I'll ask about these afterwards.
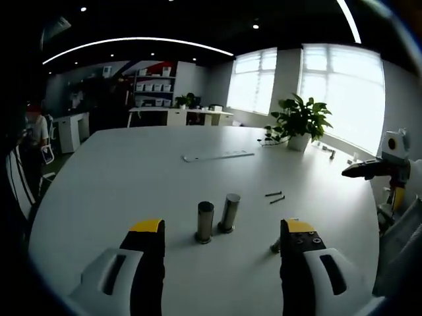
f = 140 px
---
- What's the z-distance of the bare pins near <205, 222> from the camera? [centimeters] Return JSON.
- {"estimate_cm": 15.7}
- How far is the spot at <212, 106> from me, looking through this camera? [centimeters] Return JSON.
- {"estimate_cm": 380.0}
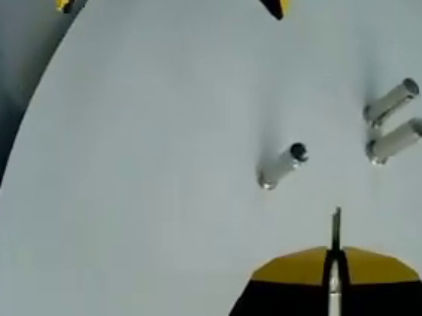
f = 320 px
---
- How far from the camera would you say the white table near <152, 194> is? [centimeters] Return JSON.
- {"estimate_cm": 22.9}
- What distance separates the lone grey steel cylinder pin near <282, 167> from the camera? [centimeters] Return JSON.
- {"estimate_cm": 21.2}
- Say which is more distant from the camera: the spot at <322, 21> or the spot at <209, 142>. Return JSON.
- {"estimate": "spot at <322, 21>"}
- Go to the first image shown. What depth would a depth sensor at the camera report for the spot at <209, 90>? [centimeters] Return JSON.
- {"estimate_cm": 491.9}
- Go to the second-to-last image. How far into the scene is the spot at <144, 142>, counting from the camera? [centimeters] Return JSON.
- {"estimate_cm": 51.6}
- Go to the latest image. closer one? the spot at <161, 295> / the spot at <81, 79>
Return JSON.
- {"estimate": "spot at <161, 295>"}
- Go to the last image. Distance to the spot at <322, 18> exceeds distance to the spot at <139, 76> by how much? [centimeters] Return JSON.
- {"estimate_cm": 7.1}
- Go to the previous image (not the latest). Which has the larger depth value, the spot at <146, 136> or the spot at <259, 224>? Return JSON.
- {"estimate": "spot at <146, 136>"}
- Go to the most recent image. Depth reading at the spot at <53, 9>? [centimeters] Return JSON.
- {"estimate_cm": 25.5}
